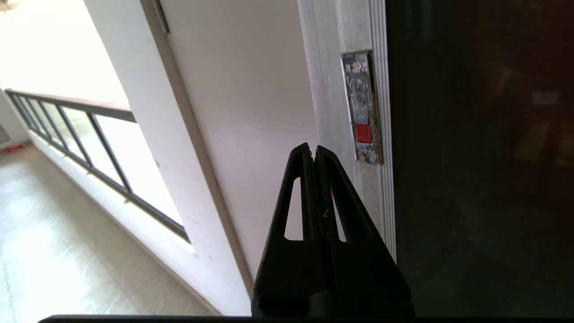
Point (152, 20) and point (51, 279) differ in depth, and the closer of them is point (152, 20).
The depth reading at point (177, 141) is 96.4 cm.
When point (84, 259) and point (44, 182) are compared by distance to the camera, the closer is point (84, 259).
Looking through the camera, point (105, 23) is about 93.5 cm away.
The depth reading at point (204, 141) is 90.2 cm.
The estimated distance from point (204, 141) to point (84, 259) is 230.6 cm.
